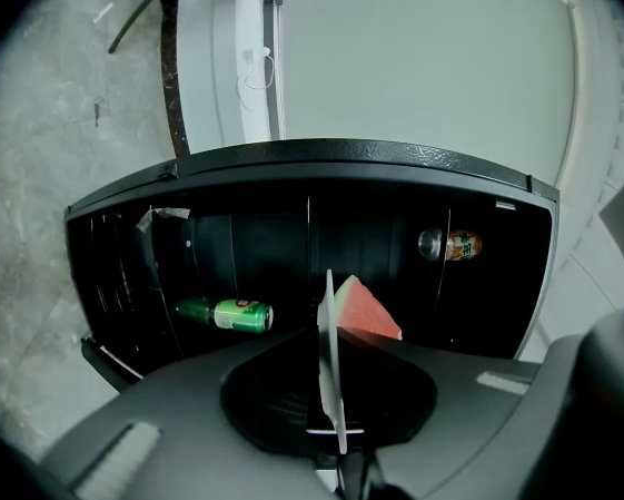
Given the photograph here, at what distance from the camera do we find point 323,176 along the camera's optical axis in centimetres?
12.0

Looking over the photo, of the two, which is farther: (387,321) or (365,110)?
(365,110)

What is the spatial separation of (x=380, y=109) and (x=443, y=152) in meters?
0.726

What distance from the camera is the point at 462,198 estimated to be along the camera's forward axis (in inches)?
5.42

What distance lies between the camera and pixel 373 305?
131mm

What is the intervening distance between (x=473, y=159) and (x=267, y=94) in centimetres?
83.0

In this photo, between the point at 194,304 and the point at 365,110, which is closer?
the point at 194,304

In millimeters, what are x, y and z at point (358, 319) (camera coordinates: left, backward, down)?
(-36, -125, 55)

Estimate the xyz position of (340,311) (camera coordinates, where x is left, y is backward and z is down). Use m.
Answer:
(-0.022, -0.124, 0.047)

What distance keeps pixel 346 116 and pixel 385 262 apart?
646 mm

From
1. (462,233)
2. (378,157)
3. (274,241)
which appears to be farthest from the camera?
(274,241)

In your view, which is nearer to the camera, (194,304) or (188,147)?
(194,304)

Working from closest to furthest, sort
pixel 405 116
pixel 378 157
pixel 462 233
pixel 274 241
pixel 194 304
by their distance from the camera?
pixel 378 157, pixel 462 233, pixel 194 304, pixel 274 241, pixel 405 116

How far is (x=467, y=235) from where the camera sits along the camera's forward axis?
8.62 inches

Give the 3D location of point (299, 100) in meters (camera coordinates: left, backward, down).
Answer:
(0.065, -0.583, -0.643)

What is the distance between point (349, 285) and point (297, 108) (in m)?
0.808

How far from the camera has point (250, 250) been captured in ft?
1.375

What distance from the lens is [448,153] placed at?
0.333 feet

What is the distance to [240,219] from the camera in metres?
0.406

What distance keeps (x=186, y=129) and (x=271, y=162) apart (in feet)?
2.480

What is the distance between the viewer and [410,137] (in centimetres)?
61.3

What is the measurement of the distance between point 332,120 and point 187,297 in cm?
82.2

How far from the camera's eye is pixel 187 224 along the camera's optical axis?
0.433 meters
